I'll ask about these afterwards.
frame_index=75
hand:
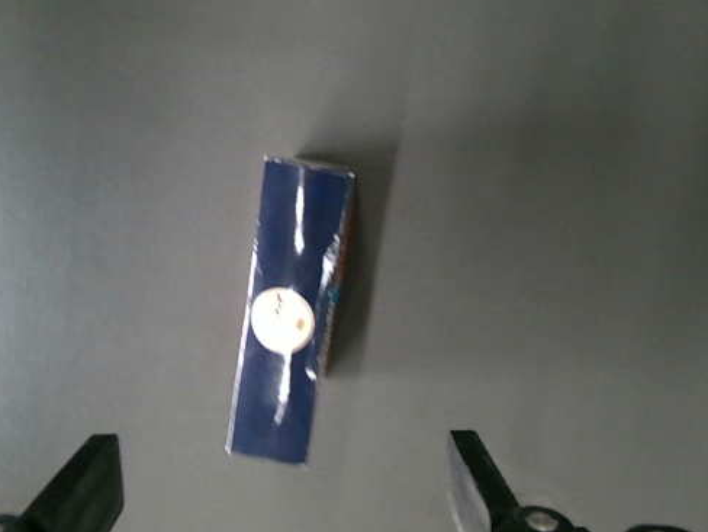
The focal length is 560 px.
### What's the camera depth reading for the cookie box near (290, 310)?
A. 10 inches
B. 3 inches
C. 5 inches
A.

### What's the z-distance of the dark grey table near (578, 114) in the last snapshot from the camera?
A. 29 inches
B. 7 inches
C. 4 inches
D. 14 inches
D.

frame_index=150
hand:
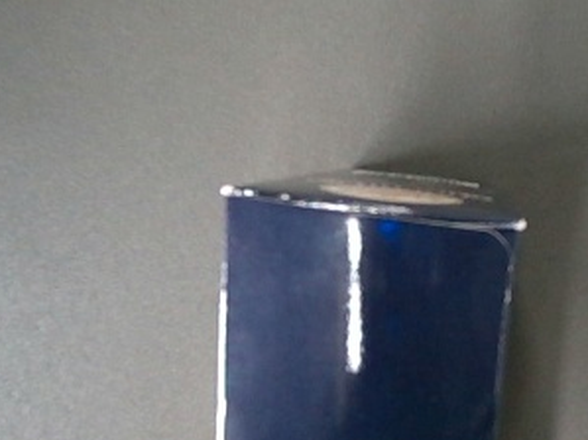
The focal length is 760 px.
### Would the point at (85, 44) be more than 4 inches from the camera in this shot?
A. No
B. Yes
B.

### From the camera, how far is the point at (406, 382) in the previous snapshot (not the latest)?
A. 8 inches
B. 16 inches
B.

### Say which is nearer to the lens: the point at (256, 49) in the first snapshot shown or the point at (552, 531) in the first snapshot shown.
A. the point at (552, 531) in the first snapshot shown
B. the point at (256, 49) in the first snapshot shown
A.

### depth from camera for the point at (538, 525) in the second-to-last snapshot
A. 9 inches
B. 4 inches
B.

